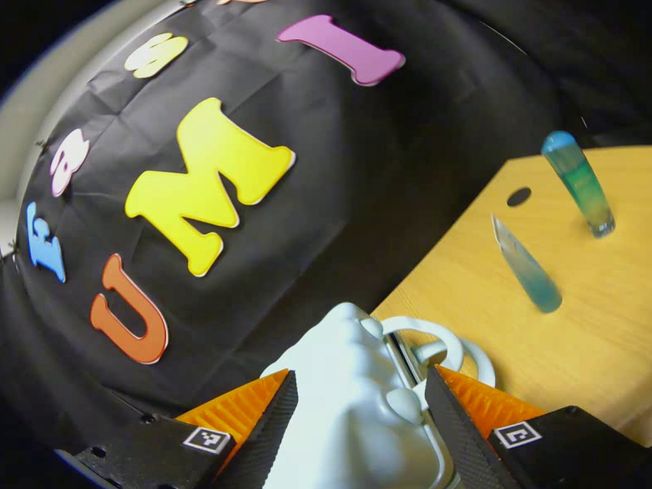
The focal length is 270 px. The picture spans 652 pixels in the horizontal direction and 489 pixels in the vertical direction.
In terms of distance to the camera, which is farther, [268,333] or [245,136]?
[268,333]

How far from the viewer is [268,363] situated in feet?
1.784

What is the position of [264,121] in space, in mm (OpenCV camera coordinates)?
(-128, -273, 465)

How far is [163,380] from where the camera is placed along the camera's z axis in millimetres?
555

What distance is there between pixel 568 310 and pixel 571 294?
0.023m

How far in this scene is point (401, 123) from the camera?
46.8cm

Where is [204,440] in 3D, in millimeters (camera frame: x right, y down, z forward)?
(-42, 68, 56)

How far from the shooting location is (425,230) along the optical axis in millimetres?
507

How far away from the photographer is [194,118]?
46.3 centimetres

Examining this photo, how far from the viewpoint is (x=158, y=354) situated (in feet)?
1.788

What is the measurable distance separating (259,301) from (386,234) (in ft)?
0.971

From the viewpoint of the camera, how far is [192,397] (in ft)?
1.831

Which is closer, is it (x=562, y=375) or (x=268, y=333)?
(x=562, y=375)

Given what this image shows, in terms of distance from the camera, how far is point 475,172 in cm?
49.1

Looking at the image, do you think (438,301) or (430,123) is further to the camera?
(430,123)

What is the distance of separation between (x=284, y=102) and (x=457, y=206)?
430mm

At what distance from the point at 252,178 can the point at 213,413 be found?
0.464m
